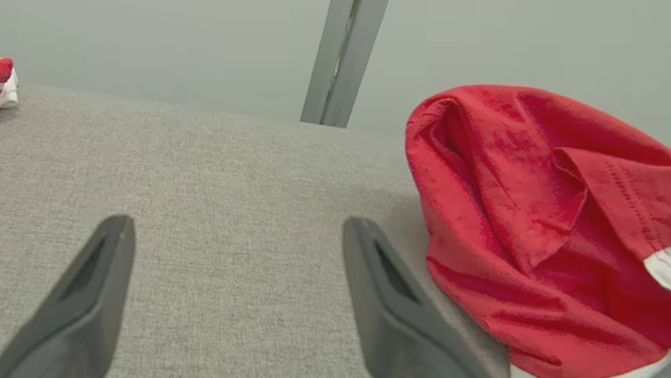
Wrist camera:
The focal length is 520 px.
Prompt: Could you tell me how far apart the spot at pixel <146, 2> and the spot at pixel <667, 97> really are (inches)? Use a full sentence.
Response: distance from the spot at pixel <146, 2> to the spot at pixel <667, 97> is roughly 32.3 inches

Prompt: Which is closest to the camera between the spot at pixel <667, 97> and the spot at pixel <146, 2>? Use a full sentence.
Response: The nearer to the camera, of the spot at pixel <667, 97> and the spot at pixel <146, 2>, is the spot at pixel <146, 2>.

Prompt: how far is the spot at pixel <487, 276> from the spot at pixel <175, 72> in real life
Use inches. Use a full sentence.
Response: The distance of the spot at pixel <175, 72> from the spot at pixel <487, 276> is about 22.3 inches.

Prompt: By what amount is the spot at pixel <175, 72> deeper than the spot at pixel <448, 116> (inches)? Use a full sentence.
Response: From the camera, the spot at pixel <175, 72> is more distant than the spot at pixel <448, 116> by 16.1 inches.

